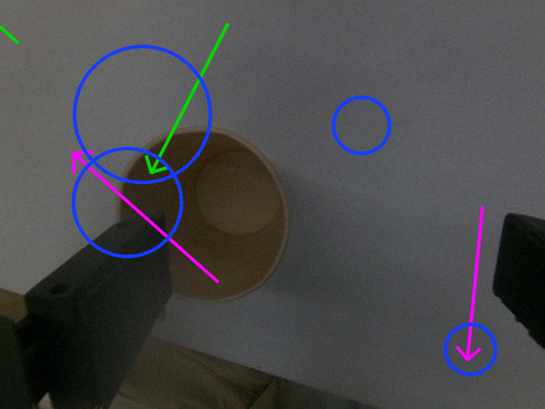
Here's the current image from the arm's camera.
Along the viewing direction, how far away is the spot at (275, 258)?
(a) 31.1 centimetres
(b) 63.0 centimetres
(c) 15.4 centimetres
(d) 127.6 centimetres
c
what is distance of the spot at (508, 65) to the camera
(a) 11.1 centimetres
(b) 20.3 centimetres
b
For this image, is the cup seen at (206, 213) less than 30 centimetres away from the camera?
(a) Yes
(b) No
a
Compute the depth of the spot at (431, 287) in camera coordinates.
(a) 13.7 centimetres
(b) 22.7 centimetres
b
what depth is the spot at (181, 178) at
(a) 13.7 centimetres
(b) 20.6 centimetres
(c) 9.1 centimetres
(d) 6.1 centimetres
b
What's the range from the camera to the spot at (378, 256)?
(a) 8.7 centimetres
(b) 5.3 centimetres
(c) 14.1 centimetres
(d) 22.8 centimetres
d
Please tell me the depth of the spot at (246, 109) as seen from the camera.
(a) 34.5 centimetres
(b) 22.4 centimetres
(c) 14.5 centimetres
b
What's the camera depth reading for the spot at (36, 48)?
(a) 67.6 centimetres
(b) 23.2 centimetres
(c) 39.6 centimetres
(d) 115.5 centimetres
b
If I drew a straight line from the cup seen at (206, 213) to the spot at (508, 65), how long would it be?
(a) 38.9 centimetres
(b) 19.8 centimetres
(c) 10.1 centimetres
b
